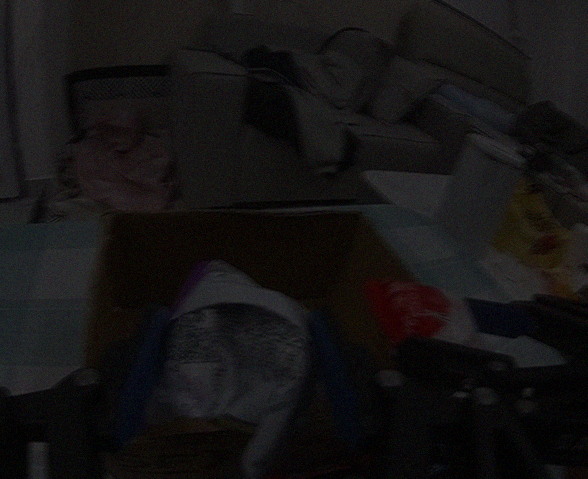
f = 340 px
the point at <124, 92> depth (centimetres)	155
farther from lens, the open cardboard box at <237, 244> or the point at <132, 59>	point at <132, 59>
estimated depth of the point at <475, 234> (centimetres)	66
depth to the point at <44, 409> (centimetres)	6
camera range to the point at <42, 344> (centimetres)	23
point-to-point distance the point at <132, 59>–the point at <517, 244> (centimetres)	192
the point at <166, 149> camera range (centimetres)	150
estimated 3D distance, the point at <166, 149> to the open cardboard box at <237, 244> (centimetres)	142
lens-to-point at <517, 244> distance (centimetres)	73
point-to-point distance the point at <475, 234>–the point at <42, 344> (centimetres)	77
